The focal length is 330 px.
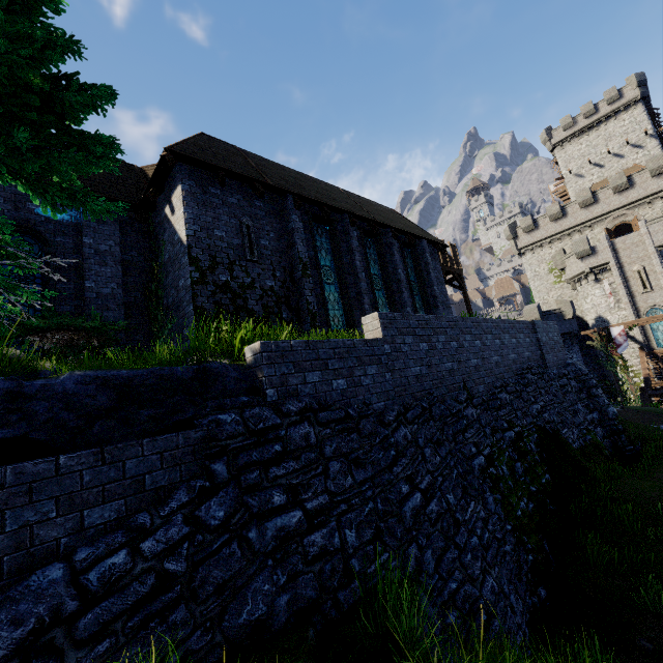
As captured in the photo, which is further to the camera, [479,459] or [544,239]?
[544,239]

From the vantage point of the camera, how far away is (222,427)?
14.2 ft

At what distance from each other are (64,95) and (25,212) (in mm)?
7820

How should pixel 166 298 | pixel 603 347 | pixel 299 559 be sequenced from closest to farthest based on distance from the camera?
pixel 299 559, pixel 166 298, pixel 603 347

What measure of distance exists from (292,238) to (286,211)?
1163mm

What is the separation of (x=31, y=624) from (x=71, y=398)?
199 cm

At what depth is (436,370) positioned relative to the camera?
26.9ft

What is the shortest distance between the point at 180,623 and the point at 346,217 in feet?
45.2

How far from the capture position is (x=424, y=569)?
545cm

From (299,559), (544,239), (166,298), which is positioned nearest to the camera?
(299,559)

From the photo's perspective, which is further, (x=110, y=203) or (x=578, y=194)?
(x=578, y=194)

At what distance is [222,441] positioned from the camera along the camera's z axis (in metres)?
4.28

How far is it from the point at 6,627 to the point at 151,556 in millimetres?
1039

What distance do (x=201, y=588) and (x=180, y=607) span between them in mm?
219

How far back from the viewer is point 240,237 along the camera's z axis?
1098cm

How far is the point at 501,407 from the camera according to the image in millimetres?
9836

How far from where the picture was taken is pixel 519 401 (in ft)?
34.9

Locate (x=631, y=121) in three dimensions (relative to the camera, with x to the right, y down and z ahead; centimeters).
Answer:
(3868, -2705, 4275)

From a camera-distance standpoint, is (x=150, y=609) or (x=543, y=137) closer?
(x=150, y=609)

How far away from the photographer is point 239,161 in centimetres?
1231

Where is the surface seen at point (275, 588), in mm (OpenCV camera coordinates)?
(-656, 2992, 3854)

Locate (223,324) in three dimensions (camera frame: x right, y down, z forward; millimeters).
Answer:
(-2320, -144, 7105)

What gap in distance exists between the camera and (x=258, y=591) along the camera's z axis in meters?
3.71
